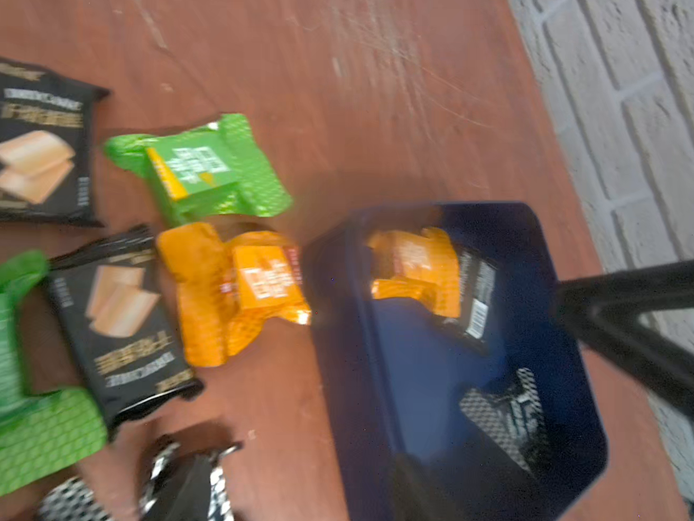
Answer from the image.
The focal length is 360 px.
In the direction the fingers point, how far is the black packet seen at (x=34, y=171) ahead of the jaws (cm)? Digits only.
9.7

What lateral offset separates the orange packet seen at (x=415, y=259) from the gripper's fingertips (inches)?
right 3.1

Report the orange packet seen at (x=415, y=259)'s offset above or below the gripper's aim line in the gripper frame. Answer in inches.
down 0.9

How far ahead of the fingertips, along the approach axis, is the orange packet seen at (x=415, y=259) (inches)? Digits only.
6.6

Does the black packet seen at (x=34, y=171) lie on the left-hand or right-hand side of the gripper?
left

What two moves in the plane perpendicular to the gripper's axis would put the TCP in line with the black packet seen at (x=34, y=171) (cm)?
left 12.0, up 5.2

